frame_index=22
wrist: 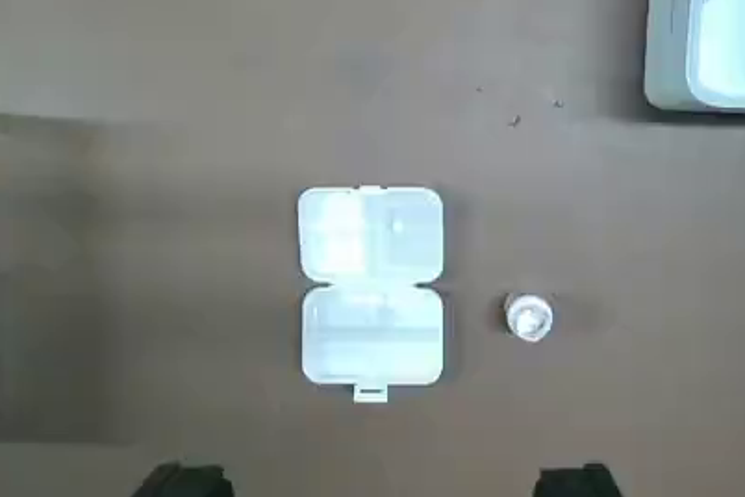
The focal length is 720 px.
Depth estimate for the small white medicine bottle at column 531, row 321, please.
21 inches
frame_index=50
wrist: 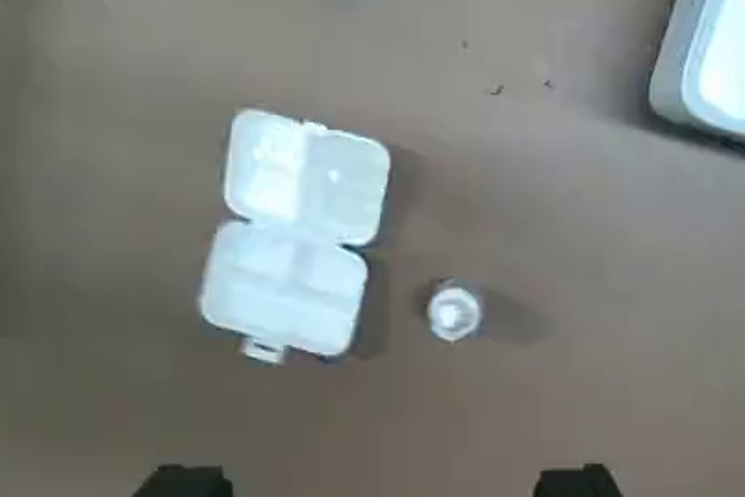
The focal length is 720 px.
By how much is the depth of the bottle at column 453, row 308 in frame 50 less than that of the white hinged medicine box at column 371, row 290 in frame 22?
4 inches
